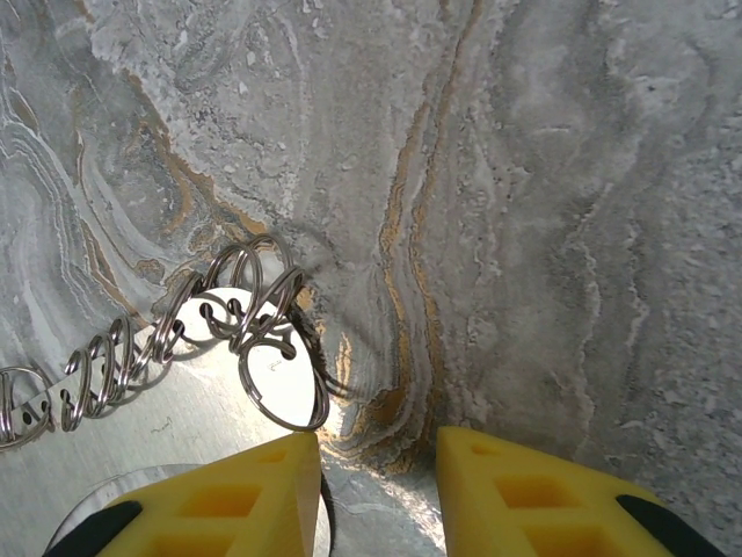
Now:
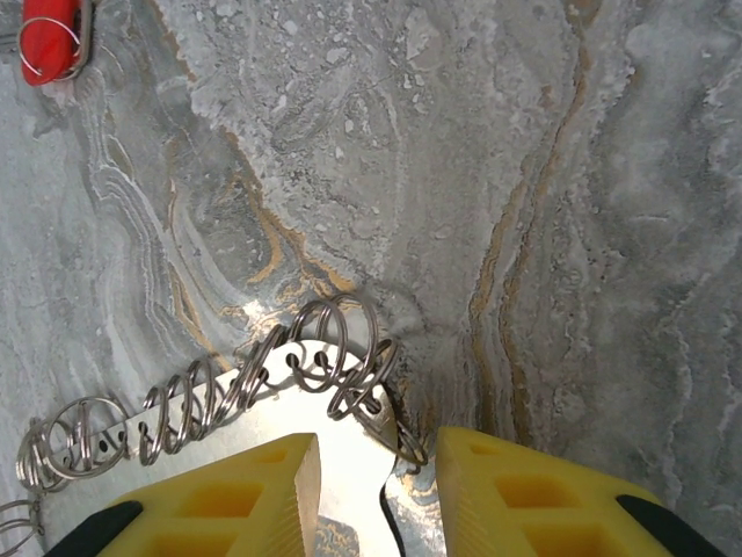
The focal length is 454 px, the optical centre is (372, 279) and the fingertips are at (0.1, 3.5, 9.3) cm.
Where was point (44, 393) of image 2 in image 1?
out of view
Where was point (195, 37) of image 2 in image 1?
out of view
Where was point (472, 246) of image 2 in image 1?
[378, 175]
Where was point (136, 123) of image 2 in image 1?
[37, 73]
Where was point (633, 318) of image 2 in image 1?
[540, 236]
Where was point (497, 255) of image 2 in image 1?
[404, 182]
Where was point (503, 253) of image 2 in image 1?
[410, 179]
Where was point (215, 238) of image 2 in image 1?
[125, 190]
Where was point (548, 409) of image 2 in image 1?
[462, 339]
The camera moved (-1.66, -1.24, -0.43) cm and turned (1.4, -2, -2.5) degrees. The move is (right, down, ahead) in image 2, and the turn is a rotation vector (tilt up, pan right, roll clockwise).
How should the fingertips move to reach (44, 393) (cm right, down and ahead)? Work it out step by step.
Match in image 1: out of view, so can't triangulate
Estimated depth ~ 16.1 cm
Right of the camera ~ -11.8 cm
Down from the camera ~ 4.1 cm
Offset = (right, down, depth) - fingertips = (-11.8, 4.1, 16.1) - (0.1, 3.5, 9.3) = (-11.9, 0.6, 6.8) cm
Is that point where the fingertips would close? no
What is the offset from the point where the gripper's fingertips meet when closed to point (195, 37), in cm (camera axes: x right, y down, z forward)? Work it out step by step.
Match in image 1: out of view, so can't triangulate
Estimated depth ~ 12.8 cm
Right of the camera = (x - centre x) * depth / focal length = (195 - 372) * 12.8 / 454 = -5.0 cm
Down from the camera = (y - centre y) * depth / focal length = (37 - 279) * 12.8 / 454 = -6.8 cm
Offset = (right, down, depth) - fingertips = (-5.0, -6.8, 12.8) - (0.1, 3.5, 9.3) = (-5.1, -10.3, 3.5) cm
Is that point where the fingertips would close? no
